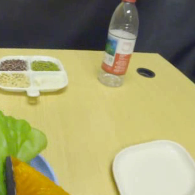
further back: the tabletop at <92, 123> or the surface at <157, 86> ... surface at <157, 86>
foreground pick, the surface at <70, 82> vs the surface at <110, 127> ... surface at <110, 127>
distance camera to the surface at <45, 100> (mm) ... 392
z offset the surface at <179, 83> from the surface at <128, 16> (mm) ... 187
